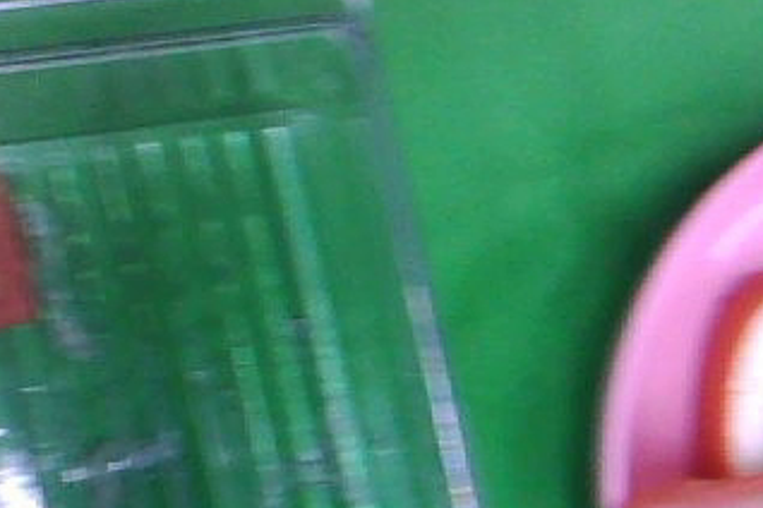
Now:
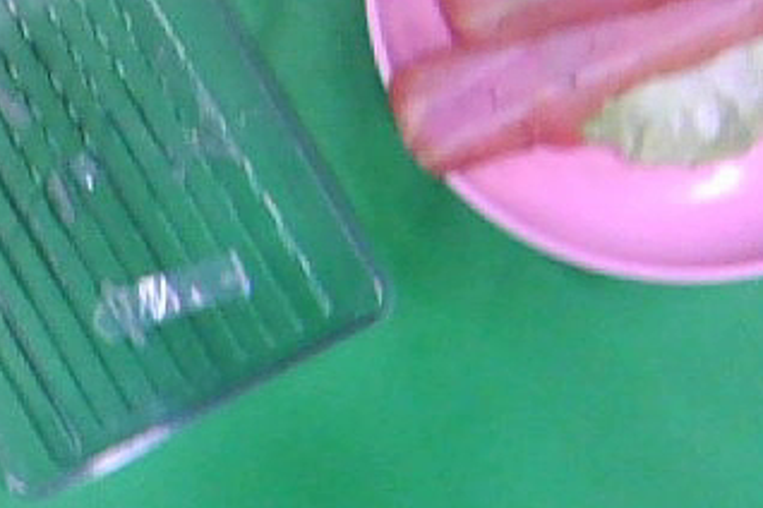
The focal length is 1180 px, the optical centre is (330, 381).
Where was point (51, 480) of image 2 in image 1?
out of view
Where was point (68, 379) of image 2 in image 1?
out of view
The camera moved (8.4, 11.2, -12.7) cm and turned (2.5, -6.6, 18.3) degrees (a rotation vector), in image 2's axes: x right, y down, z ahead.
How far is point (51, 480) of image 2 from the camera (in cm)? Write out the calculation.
Match in image 1: out of view, so can't triangulate
Depth by eye ≈ 40.4 cm
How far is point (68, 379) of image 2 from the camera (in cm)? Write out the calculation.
Match in image 1: out of view, so can't triangulate
Depth by eye ≈ 40.7 cm
